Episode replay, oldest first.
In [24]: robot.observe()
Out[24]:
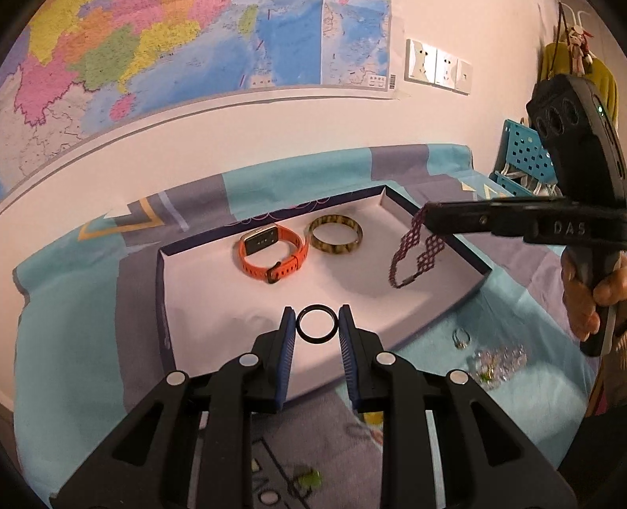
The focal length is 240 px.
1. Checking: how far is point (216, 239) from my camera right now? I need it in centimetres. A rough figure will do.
about 25 centimetres
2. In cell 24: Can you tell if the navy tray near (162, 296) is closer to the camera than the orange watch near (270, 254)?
yes
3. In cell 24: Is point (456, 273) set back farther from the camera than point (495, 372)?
yes
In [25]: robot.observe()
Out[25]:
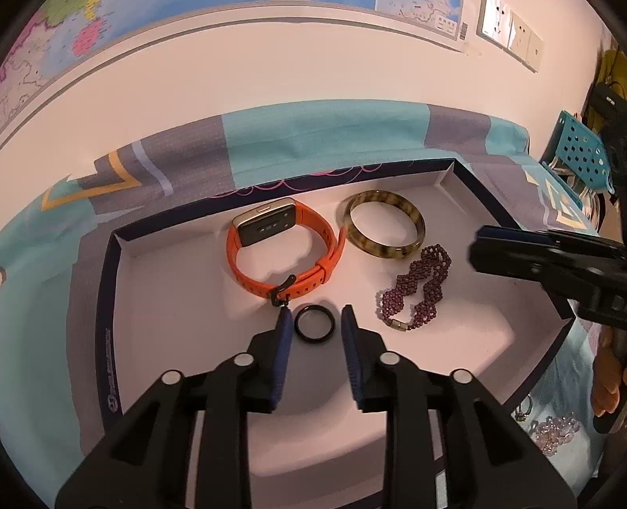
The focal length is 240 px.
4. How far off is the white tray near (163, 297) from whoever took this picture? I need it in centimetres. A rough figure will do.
about 13 centimetres
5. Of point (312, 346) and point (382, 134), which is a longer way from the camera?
point (382, 134)
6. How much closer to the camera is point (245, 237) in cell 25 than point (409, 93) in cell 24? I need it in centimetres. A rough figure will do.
22 centimetres
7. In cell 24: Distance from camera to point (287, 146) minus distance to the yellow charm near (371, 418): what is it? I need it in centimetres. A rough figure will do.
about 20 centimetres
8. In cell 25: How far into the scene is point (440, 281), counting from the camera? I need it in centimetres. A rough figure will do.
about 15 centimetres
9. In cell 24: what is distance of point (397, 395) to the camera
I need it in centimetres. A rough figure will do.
about 6 centimetres
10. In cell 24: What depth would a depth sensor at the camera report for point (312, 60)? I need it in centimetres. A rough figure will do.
about 26 centimetres
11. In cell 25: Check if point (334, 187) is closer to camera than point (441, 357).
no
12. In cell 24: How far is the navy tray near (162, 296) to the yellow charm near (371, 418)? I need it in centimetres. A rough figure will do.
about 20 centimetres
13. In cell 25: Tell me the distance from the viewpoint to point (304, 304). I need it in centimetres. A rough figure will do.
about 14 centimetres
